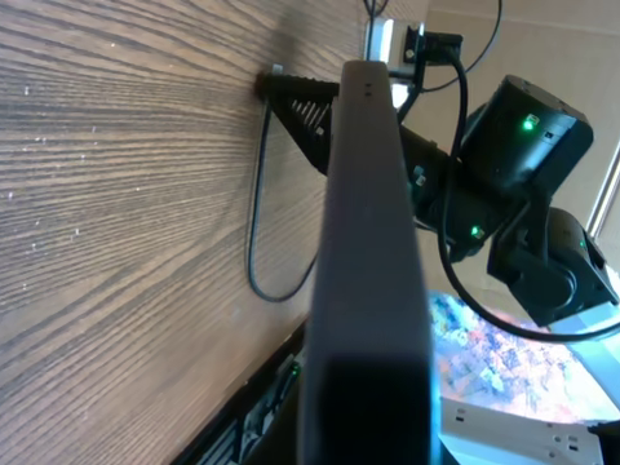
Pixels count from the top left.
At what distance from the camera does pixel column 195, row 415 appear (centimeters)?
38.4 cm.
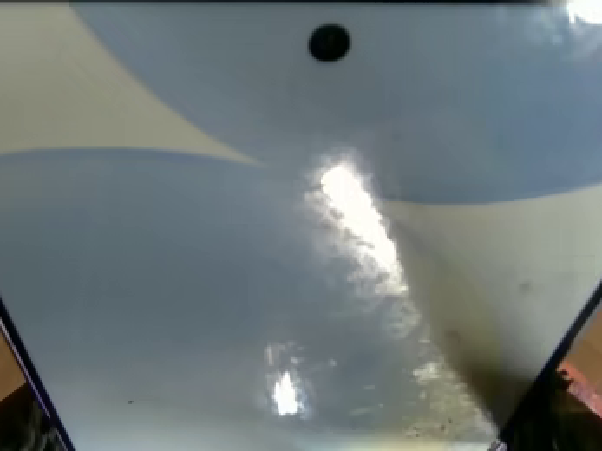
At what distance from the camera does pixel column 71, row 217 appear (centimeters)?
6.1 cm.
